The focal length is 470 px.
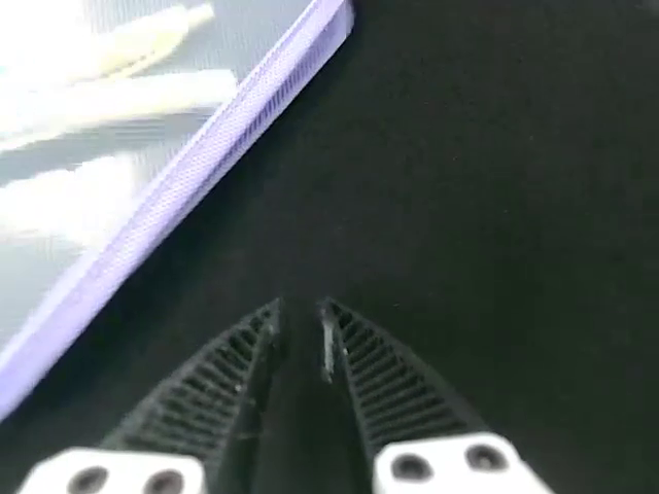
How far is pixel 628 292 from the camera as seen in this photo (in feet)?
0.602

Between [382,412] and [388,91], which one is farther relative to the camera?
[388,91]

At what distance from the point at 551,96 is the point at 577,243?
0.066 meters

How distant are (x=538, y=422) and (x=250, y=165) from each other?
0.142 meters

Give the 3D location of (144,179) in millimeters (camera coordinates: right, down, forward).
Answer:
(-66, -23, 173)

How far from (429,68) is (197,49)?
0.315ft

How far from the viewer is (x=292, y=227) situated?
0.171 meters

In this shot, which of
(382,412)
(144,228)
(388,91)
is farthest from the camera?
(388,91)

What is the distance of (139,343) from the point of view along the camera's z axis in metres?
0.155

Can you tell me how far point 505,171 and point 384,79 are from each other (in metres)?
0.062

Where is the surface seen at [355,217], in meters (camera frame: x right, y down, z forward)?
(0.013, -0.009, 0.175)

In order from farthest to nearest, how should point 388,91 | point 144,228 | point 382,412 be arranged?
point 388,91, point 144,228, point 382,412

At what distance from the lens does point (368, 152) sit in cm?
18.3

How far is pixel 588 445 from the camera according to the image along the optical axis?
0.170 metres

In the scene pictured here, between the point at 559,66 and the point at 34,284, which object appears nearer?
the point at 34,284

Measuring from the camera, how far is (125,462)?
0.078m

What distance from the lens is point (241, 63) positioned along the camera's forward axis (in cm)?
19.0

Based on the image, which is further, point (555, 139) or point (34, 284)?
point (555, 139)

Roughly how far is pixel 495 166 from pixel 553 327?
66 mm

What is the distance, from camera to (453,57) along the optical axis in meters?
0.198

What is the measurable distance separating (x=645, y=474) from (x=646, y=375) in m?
0.036

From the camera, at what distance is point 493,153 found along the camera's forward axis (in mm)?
188

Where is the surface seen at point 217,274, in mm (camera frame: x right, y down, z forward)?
(-37, 11, 164)
